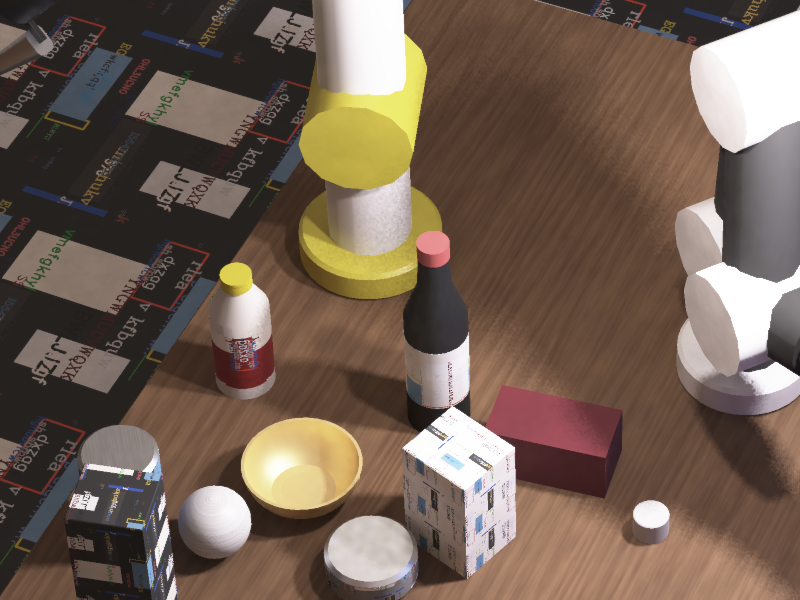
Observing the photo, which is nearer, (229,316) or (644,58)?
(229,316)

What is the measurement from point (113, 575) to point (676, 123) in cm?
86.9

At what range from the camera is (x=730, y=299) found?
9.725ft

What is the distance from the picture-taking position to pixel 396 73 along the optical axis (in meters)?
3.178

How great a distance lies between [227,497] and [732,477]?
47.3 cm

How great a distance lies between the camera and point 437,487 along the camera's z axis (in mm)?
3029

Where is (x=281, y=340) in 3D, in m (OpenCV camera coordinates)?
(-0.115, 0.039, 3.300)

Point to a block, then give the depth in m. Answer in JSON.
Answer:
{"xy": [559, 439], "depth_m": 3.125}

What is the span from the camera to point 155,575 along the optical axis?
2.966 meters

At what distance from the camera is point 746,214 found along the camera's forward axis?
2.967 meters

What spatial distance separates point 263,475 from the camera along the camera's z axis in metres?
3.166

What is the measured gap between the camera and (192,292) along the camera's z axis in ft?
14.676

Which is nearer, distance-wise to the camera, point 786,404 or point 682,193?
point 786,404

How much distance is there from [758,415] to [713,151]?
1.186 ft

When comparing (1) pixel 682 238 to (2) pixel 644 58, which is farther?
(2) pixel 644 58

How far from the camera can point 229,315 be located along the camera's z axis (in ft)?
10.415

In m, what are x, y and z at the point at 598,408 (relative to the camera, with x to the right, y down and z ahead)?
(0.184, 0.101, 3.149)

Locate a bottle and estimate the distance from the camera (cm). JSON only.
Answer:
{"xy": [435, 337], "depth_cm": 310.8}

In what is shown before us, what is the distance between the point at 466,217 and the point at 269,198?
3.961 feet
